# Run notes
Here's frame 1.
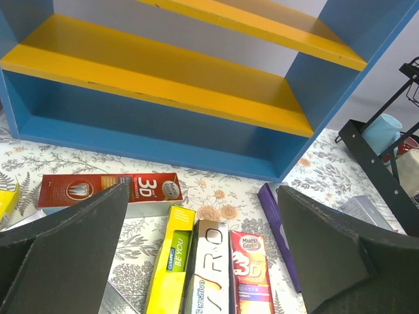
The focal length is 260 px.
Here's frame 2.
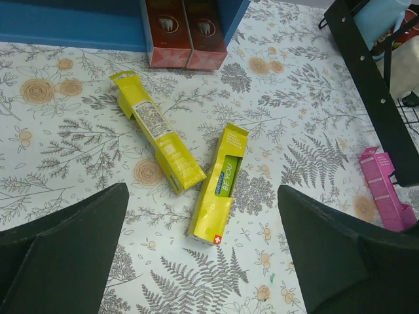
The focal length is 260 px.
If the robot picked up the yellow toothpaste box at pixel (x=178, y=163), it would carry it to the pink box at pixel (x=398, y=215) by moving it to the right in the frame.
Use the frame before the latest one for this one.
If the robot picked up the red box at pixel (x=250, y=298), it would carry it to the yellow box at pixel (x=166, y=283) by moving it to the left in the frame.
